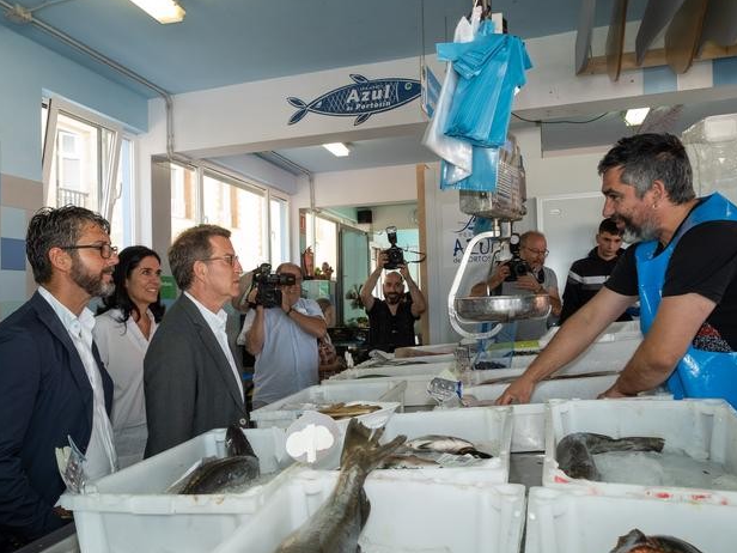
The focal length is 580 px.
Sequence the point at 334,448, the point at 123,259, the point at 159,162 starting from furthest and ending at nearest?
the point at 159,162
the point at 123,259
the point at 334,448

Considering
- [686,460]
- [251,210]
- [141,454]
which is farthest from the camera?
[251,210]

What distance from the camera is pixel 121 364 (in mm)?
2805

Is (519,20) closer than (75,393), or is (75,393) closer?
(75,393)

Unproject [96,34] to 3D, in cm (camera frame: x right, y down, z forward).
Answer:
(-201, -179, 421)

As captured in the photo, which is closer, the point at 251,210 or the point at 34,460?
the point at 34,460

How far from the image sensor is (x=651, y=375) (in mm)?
1752

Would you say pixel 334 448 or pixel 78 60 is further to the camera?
pixel 78 60

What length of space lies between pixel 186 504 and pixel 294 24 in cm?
393

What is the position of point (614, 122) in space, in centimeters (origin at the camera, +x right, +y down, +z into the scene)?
(291, -182, 703)

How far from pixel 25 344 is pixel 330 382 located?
1.28m

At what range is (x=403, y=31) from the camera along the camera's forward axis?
173 inches

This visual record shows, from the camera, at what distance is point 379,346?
5.39 m

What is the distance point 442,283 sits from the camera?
550 cm

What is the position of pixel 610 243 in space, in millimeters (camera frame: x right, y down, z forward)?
(1763, -239, 4312)

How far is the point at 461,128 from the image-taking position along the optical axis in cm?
193

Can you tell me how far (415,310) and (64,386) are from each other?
3809 millimetres

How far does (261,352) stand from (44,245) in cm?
185

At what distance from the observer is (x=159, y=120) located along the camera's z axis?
5.51 meters

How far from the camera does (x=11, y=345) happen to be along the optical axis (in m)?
1.57

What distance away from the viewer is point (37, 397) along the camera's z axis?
1.61m

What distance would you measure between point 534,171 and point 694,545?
491cm

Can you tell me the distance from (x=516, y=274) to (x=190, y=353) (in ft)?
4.63
